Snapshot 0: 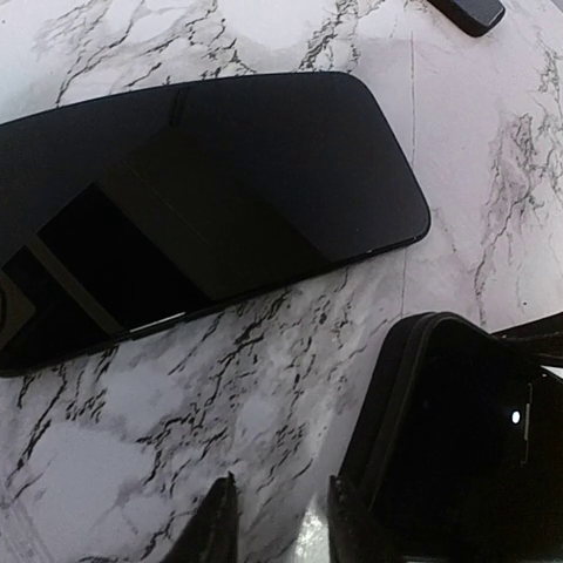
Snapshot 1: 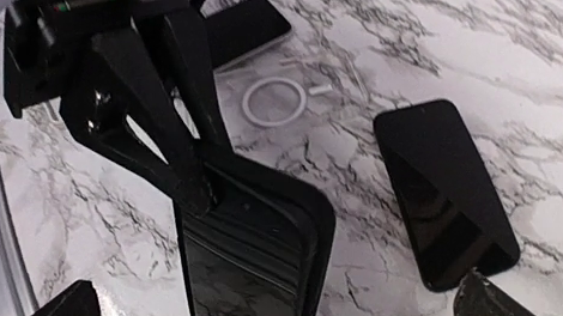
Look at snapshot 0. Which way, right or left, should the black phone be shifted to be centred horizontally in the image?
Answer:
Right
